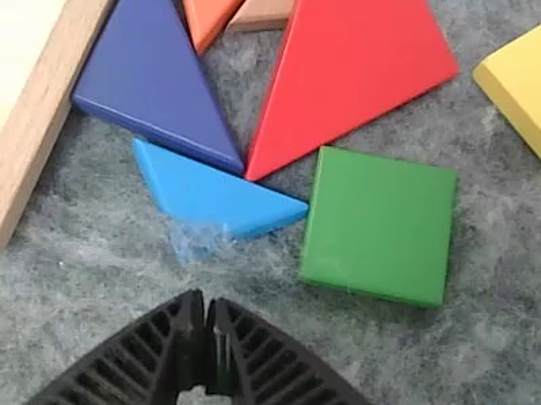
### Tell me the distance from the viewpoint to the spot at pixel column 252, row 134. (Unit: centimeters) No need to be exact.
17 centimetres.

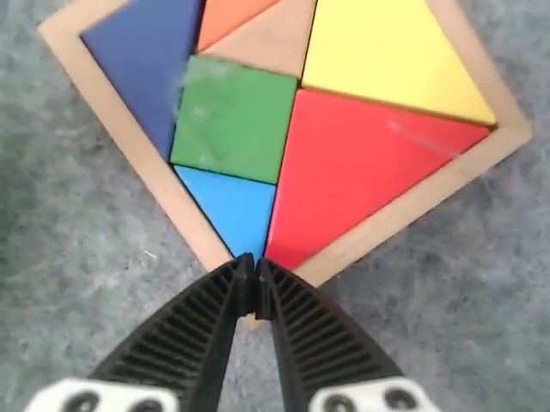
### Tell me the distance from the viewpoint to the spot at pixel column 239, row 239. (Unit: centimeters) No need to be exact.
14 centimetres.

